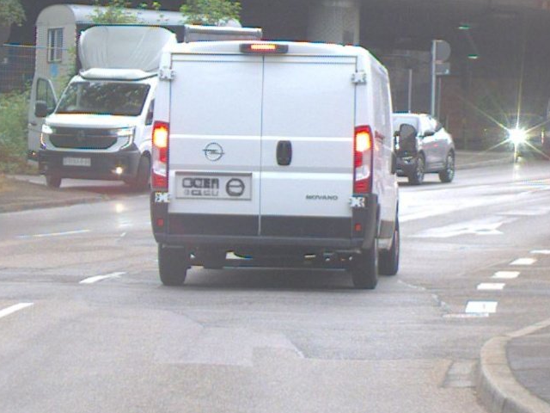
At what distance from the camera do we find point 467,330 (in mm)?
22396

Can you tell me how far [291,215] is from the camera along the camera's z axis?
85.8ft

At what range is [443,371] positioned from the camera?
18895 mm

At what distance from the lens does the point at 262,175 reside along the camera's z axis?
26.2 m

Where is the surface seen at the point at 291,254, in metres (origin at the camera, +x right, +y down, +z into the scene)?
(0.15, 0.42, 26.27)

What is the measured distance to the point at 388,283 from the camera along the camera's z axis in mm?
26742

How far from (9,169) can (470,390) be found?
40605mm

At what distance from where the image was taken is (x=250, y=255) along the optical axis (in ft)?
94.6

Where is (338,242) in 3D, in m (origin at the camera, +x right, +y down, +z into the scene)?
(0.56, 0.32, 26.10)

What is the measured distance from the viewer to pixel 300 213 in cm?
2612

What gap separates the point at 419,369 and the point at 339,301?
6836 millimetres

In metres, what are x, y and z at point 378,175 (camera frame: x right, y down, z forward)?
(0.91, -0.27, 26.07)

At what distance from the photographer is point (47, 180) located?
56.9m

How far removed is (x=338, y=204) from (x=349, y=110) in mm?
829

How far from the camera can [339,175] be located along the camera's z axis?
26.1 m
